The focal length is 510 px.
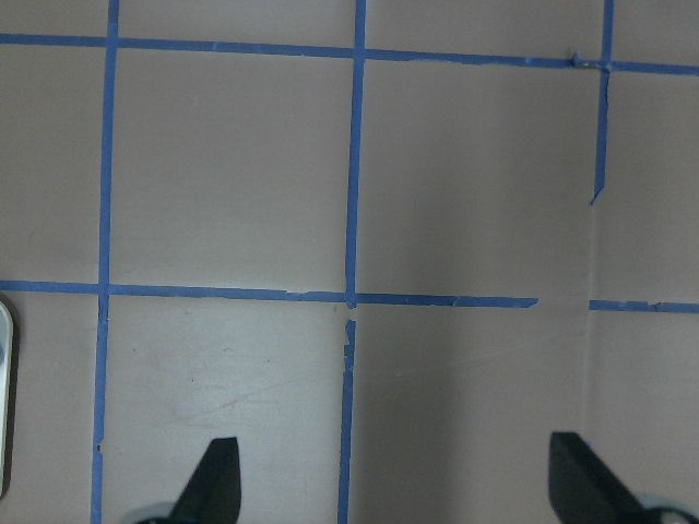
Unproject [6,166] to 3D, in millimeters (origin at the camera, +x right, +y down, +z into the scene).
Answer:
(-336, -95, 490)

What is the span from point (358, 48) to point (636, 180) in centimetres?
30.7

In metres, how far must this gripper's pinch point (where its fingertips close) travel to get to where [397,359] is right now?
0.34

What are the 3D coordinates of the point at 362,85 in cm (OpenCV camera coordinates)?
(0.9, -17.6, 49.9)

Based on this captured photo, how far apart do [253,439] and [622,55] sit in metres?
0.53

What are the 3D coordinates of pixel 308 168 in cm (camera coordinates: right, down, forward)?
(-4.3, -9.4, 49.8)

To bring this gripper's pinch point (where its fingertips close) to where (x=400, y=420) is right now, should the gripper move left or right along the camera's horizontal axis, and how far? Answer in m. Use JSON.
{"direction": "right", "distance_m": 0.035}

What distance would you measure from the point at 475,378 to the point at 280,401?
0.20 metres

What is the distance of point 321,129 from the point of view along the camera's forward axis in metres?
0.50

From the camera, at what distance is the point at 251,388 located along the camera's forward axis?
0.50m

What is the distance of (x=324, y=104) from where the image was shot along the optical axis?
1.634 feet

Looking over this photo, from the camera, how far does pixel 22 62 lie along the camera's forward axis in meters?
0.49

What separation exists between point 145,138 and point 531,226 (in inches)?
15.32

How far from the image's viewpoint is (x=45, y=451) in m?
0.49

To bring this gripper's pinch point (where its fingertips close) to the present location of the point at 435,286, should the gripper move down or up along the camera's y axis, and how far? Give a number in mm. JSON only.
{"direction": "up", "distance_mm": 35}

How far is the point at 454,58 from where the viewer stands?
50.1 centimetres

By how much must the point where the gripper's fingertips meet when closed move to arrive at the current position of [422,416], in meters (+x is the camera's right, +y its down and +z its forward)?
(0.057, 0.094, 0.343)

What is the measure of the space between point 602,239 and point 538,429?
0.658ft

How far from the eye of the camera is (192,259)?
49.6 cm

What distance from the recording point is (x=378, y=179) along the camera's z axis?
500mm

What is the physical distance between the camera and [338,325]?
1.642ft

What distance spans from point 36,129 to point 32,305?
0.17 meters
